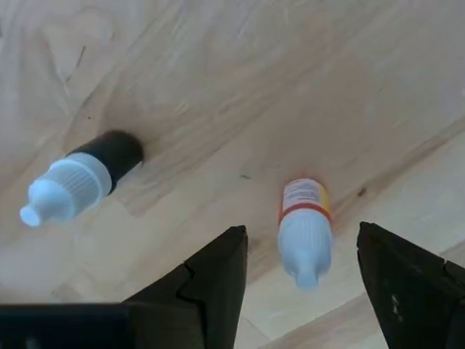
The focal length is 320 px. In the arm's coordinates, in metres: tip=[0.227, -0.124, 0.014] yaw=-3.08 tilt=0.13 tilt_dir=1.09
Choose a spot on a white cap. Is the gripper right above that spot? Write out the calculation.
White cap: pixel (74, 184)
Spot straight below the gripper: (299, 231)
Gap right in the image ≈ -0.068 m
Gap up in the image ≈ 0.022 m
Image right, in the arm's axes = (cos(yaw), sin(yaw)) = (cos(-3.08), sin(-3.08)) = (-0.998, -0.062)
Image up, in the arm's axes = (-sin(yaw), cos(yaw)) = (0.062, -0.998)
Move = gap right * image right + gap up * image up = -0.068 * (-0.998, -0.062) + 0.022 * (0.062, -0.998) = (0.069, -0.018) m
New position = tip + move = (0.227, -0.124) + (0.069, -0.018) = (0.296, -0.142) m
Distance to move = sqrt(0.069^2 + (-0.018)^2) = 0.071 m
Lined up (within 0.02 m)? 0.071 >= 0.02, so no
